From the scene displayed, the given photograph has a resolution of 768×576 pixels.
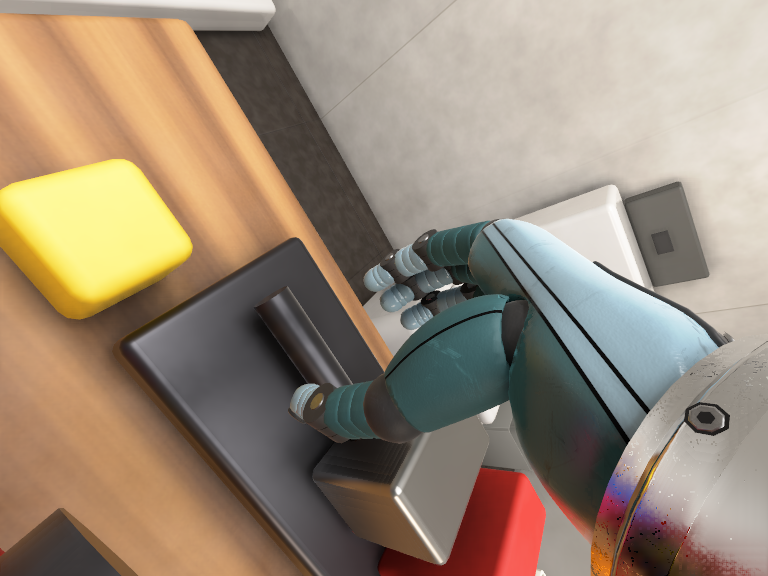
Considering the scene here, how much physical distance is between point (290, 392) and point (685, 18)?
4.021 feet

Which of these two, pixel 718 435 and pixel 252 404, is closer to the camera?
pixel 718 435

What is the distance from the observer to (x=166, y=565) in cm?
16.8

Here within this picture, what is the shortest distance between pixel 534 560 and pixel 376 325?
86.7 cm

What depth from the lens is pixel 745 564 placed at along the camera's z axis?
3.2cm

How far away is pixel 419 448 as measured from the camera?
0.172 meters

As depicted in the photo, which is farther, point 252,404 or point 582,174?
point 582,174

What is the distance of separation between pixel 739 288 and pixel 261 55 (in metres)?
1.770

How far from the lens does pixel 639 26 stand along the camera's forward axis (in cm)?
89.5

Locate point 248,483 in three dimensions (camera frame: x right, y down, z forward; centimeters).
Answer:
(-6.8, 9.8, 17.9)

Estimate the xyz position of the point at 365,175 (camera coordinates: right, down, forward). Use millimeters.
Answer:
(-79, -478, 1519)

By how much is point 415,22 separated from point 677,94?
772 millimetres

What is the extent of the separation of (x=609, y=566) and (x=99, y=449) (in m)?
0.196

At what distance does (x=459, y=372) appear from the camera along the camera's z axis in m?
0.079

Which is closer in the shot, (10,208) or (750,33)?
(10,208)

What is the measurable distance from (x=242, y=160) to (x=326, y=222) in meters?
1.154

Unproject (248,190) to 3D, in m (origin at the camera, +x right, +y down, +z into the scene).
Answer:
(-0.093, -0.067, 0.244)

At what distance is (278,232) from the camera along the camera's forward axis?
0.834 ft

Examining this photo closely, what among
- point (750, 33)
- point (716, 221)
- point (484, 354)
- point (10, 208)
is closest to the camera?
point (484, 354)

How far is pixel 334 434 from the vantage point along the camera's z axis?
11.3 centimetres

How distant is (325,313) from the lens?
0.777 ft

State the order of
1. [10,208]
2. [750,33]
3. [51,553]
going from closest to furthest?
[51,553] < [10,208] < [750,33]

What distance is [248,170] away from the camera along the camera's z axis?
0.813 ft
